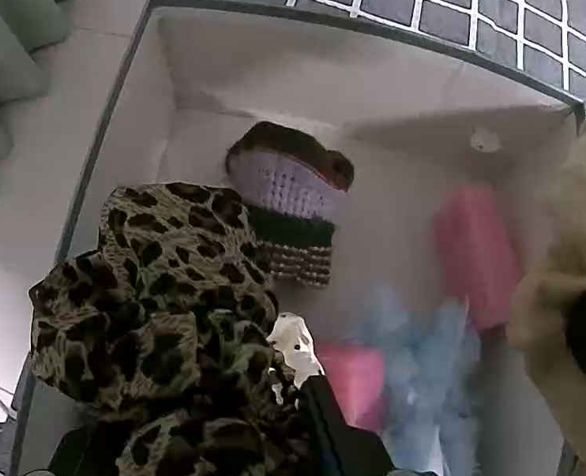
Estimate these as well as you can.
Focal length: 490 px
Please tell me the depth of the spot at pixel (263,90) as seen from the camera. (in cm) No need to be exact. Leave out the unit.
25
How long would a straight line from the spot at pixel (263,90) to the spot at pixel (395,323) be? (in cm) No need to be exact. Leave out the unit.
13
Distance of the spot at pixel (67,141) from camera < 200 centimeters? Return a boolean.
True
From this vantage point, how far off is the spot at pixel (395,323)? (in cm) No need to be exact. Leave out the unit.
21
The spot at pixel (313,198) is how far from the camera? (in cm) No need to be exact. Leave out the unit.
21
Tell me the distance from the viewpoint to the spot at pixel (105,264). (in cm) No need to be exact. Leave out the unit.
10
